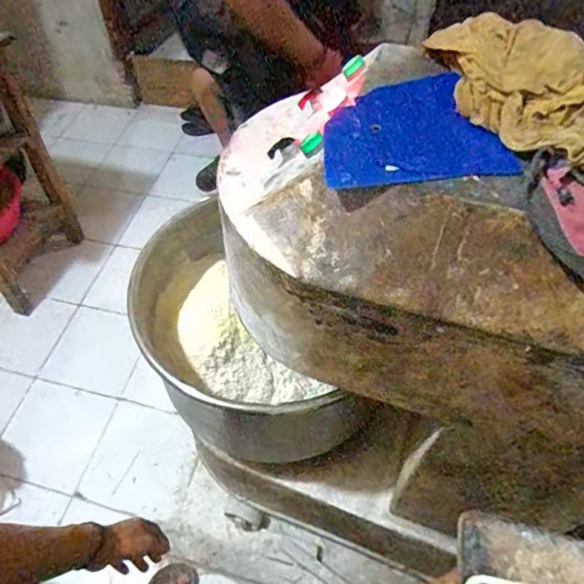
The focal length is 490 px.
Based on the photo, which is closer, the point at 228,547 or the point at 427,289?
the point at 427,289

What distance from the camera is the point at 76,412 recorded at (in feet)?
4.796

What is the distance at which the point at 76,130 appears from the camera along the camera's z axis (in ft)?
8.046

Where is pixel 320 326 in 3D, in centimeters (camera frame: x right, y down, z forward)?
(3.2, 4.1, 57.6)

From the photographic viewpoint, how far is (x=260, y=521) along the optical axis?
1.221m

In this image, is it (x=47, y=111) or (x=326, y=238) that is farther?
(x=47, y=111)

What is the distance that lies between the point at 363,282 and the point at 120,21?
208.9cm

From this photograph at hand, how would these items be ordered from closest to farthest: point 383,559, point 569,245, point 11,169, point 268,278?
point 569,245 → point 268,278 → point 383,559 → point 11,169

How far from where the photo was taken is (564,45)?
506 mm

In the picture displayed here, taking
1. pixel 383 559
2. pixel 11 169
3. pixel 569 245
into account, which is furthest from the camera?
pixel 11 169

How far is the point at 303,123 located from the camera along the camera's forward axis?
0.654m

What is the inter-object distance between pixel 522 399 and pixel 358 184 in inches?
11.61

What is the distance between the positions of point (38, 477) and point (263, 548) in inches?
27.50

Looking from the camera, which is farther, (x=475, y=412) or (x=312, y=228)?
(x=475, y=412)

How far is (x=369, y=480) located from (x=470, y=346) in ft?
1.940

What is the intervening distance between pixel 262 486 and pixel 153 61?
2153 millimetres

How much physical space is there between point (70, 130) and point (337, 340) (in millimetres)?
2404

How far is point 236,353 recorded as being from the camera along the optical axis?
96.3 centimetres

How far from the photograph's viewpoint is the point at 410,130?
0.529 meters

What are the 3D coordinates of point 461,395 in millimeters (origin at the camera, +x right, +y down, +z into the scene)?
(192, 118, 580)

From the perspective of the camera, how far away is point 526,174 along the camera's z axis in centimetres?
47.9

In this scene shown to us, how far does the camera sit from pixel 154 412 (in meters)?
1.452

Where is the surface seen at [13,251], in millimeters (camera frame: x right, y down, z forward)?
(-993, -146, 1672)
